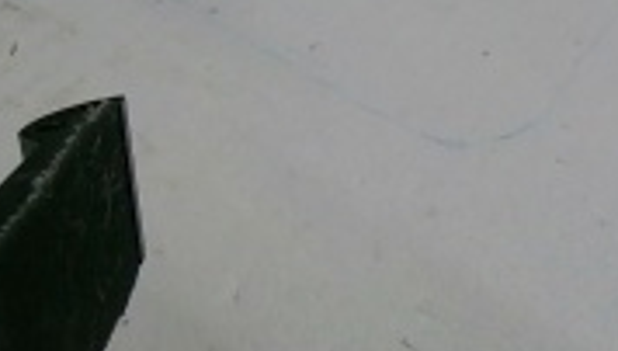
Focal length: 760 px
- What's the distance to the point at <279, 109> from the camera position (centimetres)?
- 23.1cm
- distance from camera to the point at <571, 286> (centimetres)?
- 19.5cm
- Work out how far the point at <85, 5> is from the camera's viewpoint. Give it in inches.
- 10.1in
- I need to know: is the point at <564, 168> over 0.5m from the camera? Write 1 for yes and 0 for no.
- 0
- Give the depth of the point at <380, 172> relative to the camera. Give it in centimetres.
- 21.8cm
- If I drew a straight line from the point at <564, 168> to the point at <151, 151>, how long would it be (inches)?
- 4.8in
